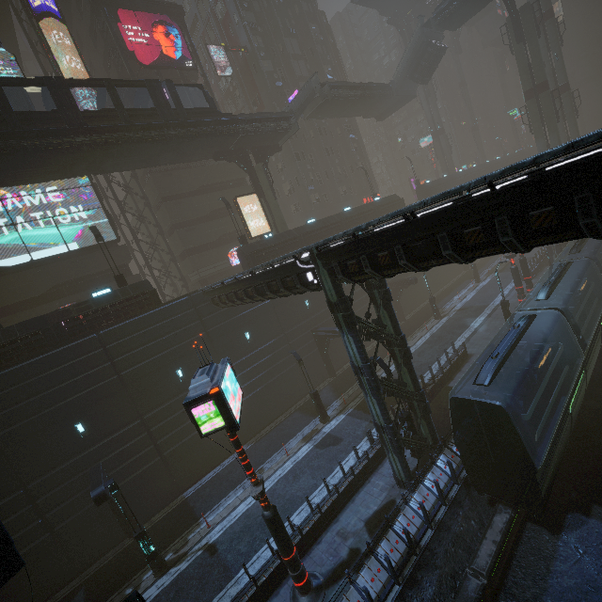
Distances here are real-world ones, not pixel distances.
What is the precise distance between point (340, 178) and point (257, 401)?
116ft

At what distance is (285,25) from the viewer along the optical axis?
138 feet

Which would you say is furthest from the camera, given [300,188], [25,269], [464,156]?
[464,156]

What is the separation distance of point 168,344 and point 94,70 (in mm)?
38531

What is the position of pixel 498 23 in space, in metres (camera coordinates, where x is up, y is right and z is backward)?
(57.52, 40.92, -62.50)

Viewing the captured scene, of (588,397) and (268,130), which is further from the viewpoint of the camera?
(268,130)

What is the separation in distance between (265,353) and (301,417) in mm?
5734

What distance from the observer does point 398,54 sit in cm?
6806

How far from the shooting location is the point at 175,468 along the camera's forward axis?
2011cm

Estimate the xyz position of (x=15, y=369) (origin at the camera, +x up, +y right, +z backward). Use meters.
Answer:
(-3.60, -15.07, -15.89)

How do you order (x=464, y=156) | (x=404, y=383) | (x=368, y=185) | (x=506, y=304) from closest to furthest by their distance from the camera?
(x=404, y=383) → (x=506, y=304) → (x=368, y=185) → (x=464, y=156)

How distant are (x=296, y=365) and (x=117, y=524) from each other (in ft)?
50.9

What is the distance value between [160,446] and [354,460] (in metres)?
12.4

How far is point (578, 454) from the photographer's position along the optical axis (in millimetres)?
13711

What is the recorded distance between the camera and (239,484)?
61.7ft

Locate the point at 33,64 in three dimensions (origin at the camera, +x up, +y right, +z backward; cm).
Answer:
(4919, -5565, -6259)

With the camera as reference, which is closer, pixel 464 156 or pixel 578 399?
pixel 578 399

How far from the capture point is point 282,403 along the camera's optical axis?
83.0 ft

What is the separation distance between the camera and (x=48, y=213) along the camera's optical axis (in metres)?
25.5

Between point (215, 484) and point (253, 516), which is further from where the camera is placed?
point (215, 484)

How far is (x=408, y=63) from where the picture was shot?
3722 cm

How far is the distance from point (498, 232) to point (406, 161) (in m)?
82.0

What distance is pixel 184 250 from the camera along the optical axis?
33.3 metres
